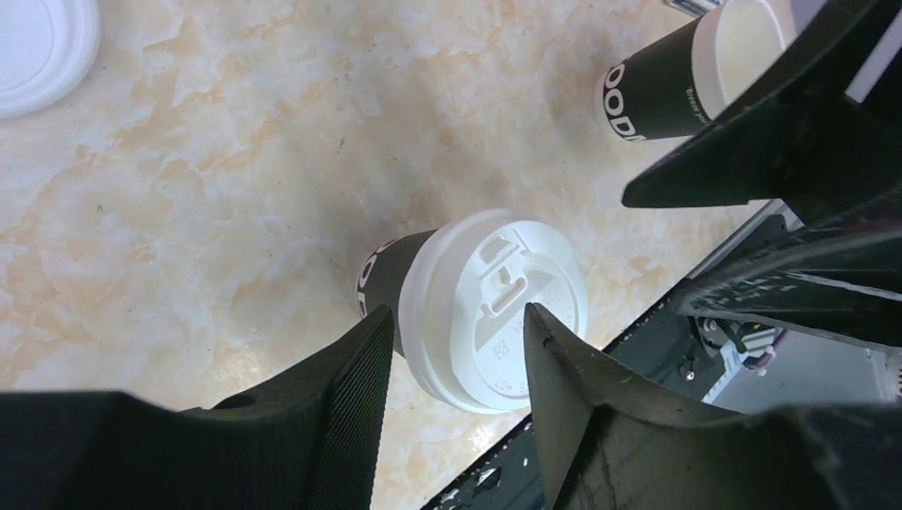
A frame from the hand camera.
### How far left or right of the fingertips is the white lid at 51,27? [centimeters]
Looks like 16.7 centimeters left.

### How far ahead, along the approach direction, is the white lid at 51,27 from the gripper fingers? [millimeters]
Around 111 millimeters to go.

